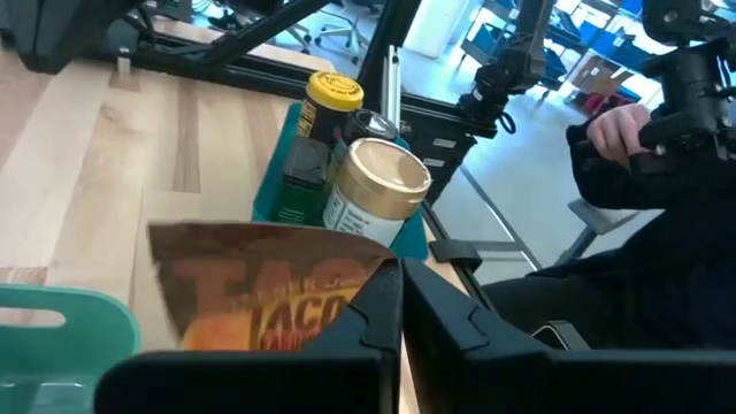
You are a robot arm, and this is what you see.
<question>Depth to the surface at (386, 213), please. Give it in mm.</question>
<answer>240</answer>
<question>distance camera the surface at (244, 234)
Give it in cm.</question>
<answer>9.6</answer>
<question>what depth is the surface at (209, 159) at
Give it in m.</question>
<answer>0.359</answer>
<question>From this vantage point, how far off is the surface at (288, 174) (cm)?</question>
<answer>24.9</answer>
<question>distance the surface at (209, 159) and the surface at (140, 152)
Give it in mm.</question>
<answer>58</answer>
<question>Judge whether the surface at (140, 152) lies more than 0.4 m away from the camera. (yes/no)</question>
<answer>No</answer>
